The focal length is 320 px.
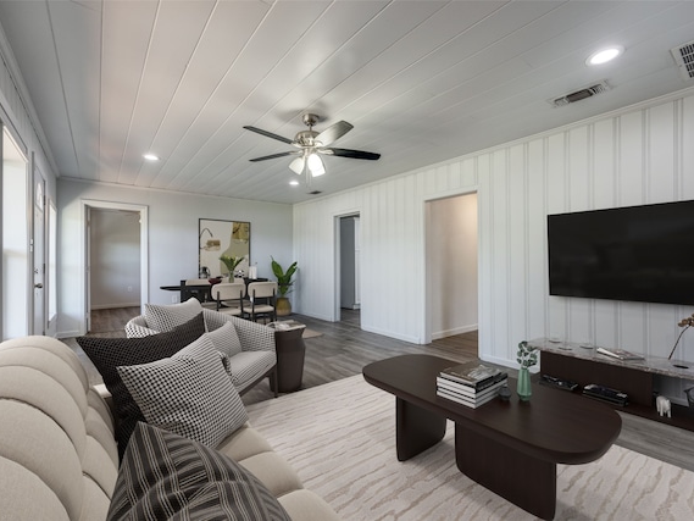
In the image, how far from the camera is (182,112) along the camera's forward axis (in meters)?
2.69

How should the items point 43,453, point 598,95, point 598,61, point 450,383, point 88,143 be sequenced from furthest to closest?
point 88,143 > point 598,95 > point 598,61 > point 450,383 > point 43,453

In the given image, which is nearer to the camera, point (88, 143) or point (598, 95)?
point (598, 95)

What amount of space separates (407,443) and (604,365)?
1.95m

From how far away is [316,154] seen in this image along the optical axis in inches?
114

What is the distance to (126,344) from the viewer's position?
1.32 m

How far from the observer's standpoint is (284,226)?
23.5ft

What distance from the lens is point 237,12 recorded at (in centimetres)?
162

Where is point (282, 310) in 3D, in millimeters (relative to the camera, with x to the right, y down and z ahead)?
(-1363, 1043, 6628)

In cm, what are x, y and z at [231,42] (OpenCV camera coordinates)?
(-68, -127, 184)

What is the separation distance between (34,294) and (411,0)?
392 centimetres

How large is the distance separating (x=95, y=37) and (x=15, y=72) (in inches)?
32.0

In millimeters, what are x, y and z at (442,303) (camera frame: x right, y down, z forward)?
(1448, 655, 4974)

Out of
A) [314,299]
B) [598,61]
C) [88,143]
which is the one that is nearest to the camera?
[598,61]

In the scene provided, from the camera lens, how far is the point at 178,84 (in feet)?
7.43

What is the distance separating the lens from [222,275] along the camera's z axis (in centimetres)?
628

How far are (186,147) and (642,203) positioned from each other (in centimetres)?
440

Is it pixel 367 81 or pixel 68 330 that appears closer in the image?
pixel 367 81

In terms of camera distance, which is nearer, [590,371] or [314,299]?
[590,371]

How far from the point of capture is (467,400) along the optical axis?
1.62 m

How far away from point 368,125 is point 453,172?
1.58m

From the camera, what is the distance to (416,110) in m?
2.75

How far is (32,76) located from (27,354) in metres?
2.35
